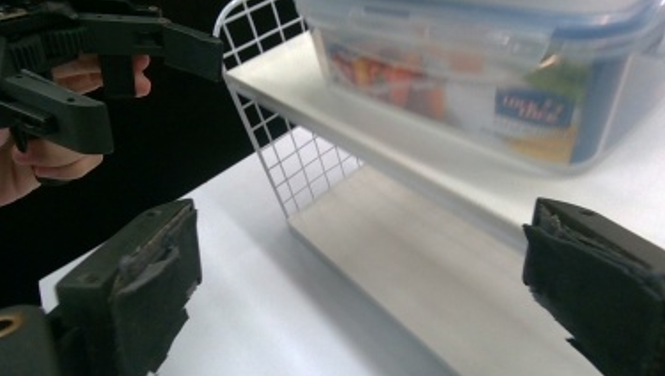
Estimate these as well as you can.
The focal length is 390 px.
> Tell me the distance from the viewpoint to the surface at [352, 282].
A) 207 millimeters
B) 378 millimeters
B)
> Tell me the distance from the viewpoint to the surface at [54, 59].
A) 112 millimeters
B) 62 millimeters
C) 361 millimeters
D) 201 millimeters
D)
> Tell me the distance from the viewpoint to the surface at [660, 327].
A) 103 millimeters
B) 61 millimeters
B)
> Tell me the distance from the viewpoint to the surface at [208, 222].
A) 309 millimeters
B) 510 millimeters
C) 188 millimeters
B)
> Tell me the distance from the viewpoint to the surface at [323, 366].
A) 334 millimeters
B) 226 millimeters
A)
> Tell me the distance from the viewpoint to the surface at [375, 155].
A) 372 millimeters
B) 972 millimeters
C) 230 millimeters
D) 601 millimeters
C)
